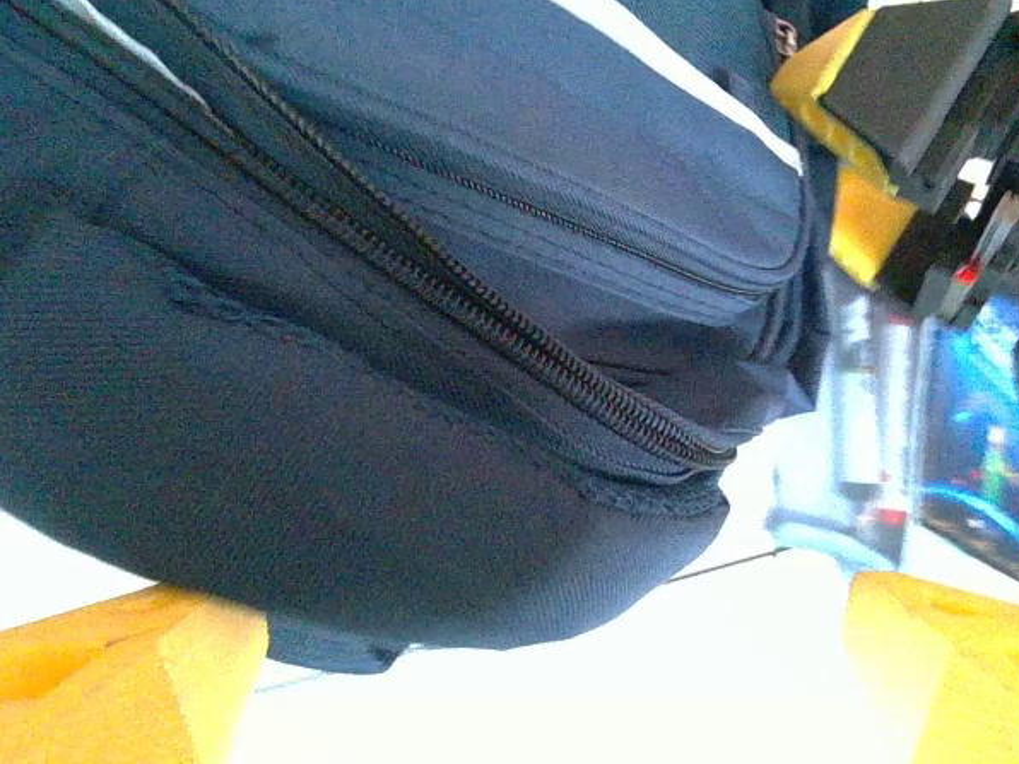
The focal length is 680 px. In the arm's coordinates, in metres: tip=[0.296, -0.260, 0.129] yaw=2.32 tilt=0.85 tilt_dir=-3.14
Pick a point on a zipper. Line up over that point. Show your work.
Zipper: at (612, 414)
Going straight down, the gripper lands at: (288, 523)
Gap right in the picture ~ 0.024 m
Gap up in the picture ~ 0.028 m
Picture right, in the arm's axes = (cos(yaw), sin(yaw)) = (cos(2.32), sin(2.32)) = (-0.681, 0.732)
Picture up, in the arm's axes = (-sin(yaw), cos(yaw)) = (-0.732, -0.681)
Move = gap right * picture right + gap up * picture up = 0.024 * (-0.681, 0.732) + 0.028 * (-0.732, -0.681) = (-0.037, -0.002) m
Goal = tip + move = (0.296, -0.260) + (-0.037, -0.002) = (0.259, -0.262) m
Length of the move = sqrt((-0.037)**2 + (-0.002)**2) = 0.037 m
Lined up already (within 0.02 m)? 0.037 >= 0.02, so no
